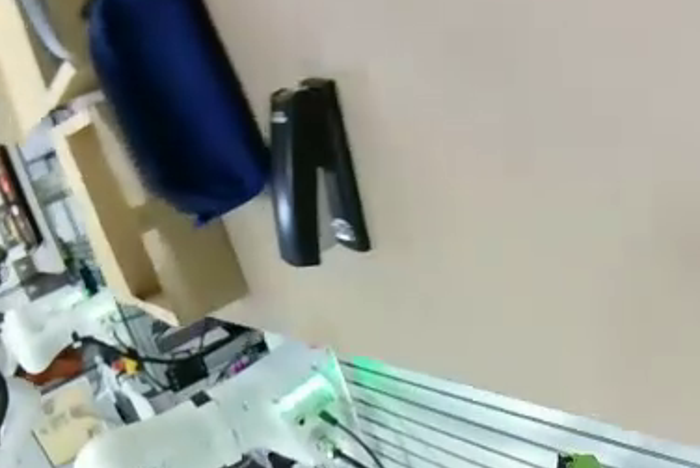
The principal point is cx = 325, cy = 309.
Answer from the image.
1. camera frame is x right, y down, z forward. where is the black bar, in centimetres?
(-0.4, -7.0, 42.6)
